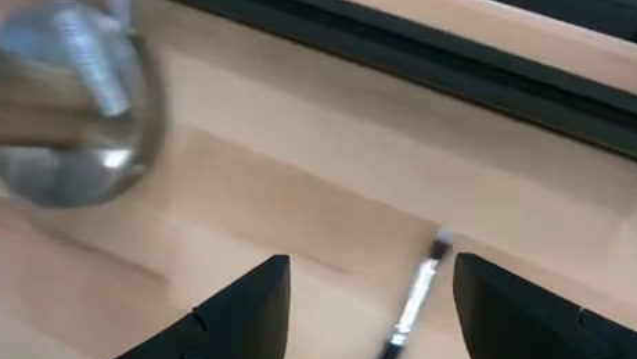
<question>Give the pixel coordinates of a thin brush.</question>
<answer>(405, 320)</answer>
<question>How far into the scene is the spot at pixel (119, 63), counting from the camera in centimetres?</question>
<answer>Roughly 21.3 cm from the viewpoint.</answer>
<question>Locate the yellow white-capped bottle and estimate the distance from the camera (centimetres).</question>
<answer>I don't see the yellow white-capped bottle anywhere in the frame.</answer>
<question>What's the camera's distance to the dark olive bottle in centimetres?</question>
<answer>I don't see any dark olive bottle in this image.</answer>
